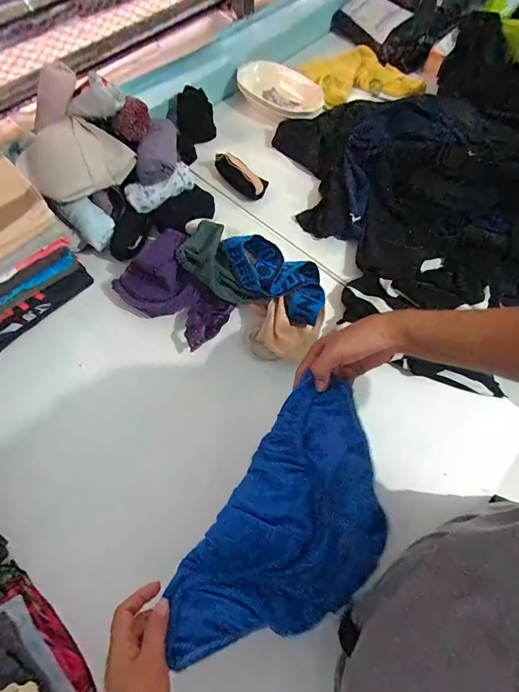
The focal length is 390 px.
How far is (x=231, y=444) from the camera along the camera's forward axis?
1.775 ft

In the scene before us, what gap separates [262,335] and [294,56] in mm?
834

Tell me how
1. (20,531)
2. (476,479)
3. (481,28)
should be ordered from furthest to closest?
(481,28) → (476,479) → (20,531)

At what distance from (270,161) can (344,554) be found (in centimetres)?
65.5

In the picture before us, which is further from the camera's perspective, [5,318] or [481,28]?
[481,28]

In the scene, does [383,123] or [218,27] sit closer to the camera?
[383,123]

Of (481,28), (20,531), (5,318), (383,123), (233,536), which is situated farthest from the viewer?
(481,28)

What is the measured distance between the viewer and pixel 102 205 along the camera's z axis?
2.001ft

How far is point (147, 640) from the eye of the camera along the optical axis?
0.343m

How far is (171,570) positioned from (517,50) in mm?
1157

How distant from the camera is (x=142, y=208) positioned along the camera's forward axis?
608 mm

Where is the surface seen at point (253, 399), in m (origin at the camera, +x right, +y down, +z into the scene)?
(-0.009, 0.075, 0.551)

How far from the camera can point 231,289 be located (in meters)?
0.559

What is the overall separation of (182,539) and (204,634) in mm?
152

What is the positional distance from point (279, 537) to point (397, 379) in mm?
325

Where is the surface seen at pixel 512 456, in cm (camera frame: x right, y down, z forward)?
(37.0, 16.1, 57.0)

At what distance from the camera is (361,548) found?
1.247 feet

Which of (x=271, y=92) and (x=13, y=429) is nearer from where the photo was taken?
(x=13, y=429)

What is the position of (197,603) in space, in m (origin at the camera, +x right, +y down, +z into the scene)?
(-0.059, 0.243, 0.368)

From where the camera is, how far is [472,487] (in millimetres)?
591

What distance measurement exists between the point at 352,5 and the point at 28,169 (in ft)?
2.532

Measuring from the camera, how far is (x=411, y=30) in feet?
2.681

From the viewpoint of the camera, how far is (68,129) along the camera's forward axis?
54.6 cm
